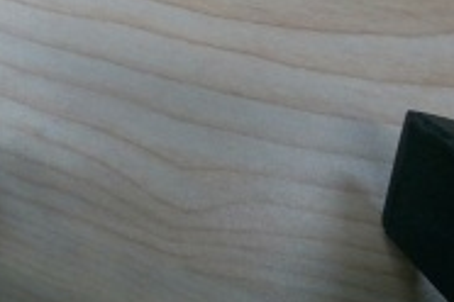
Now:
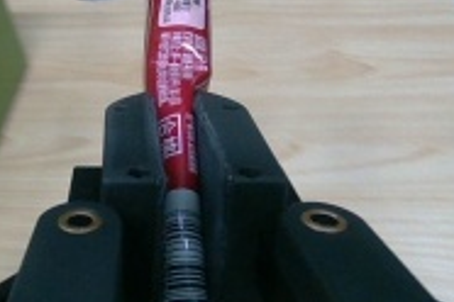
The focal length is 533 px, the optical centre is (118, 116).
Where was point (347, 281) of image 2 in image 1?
on the gripper
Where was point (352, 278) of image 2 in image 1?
on the gripper
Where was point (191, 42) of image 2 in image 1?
out of view
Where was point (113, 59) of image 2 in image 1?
out of view
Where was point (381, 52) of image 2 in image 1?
out of view
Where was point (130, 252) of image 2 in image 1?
on the gripper
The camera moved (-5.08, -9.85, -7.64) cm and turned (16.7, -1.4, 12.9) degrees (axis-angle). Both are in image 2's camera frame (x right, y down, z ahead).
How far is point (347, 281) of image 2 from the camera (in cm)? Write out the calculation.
Same point in image 1: it moves with the camera, so can't triangulate
Estimated depth ≈ 5.9 cm
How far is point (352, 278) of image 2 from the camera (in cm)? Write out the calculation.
Same point in image 1: it moves with the camera, so can't triangulate
Estimated depth ≈ 6.0 cm
